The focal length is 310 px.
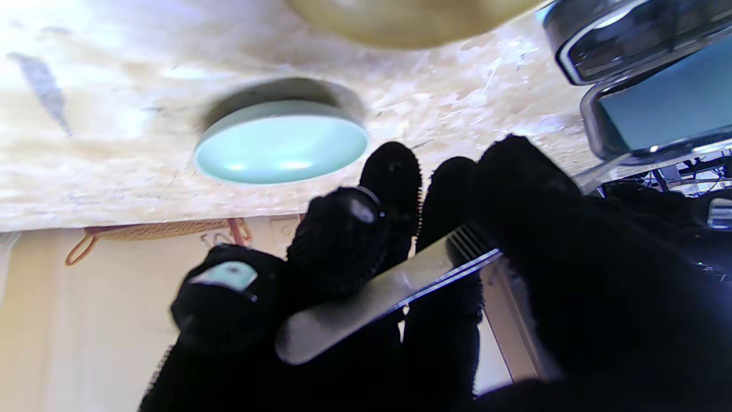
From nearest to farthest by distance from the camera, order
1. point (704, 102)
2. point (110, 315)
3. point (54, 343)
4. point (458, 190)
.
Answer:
point (458, 190) < point (704, 102) < point (54, 343) < point (110, 315)

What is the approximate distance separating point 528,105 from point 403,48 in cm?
16.4

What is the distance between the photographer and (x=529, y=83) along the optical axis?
0.627ft

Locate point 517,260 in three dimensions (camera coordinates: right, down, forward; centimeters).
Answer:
(3.5, 1.2, 6.7)

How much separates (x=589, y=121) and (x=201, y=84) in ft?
0.637

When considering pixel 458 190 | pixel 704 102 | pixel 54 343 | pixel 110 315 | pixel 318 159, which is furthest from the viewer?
pixel 110 315

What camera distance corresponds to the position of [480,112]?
22.2 cm

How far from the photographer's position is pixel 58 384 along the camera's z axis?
0.274 metres

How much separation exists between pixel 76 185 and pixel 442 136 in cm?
27.6

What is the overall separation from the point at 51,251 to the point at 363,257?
39.2 cm

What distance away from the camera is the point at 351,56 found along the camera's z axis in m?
0.138

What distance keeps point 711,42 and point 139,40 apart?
0.227 meters

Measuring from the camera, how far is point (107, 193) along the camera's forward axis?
9.69 inches

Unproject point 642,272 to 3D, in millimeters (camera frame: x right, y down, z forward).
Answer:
(48, 11, 51)

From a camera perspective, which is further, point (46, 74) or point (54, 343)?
point (54, 343)

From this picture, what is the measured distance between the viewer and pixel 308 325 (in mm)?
67

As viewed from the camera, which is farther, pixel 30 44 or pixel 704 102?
pixel 704 102

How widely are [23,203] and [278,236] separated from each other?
0.262 m

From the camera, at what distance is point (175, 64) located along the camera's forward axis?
0.406 ft

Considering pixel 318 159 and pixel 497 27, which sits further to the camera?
pixel 318 159

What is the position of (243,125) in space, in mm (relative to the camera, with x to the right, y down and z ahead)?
(-49, -35, 140)

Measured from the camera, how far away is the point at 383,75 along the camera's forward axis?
0.157 m

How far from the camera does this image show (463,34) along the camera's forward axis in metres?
0.104
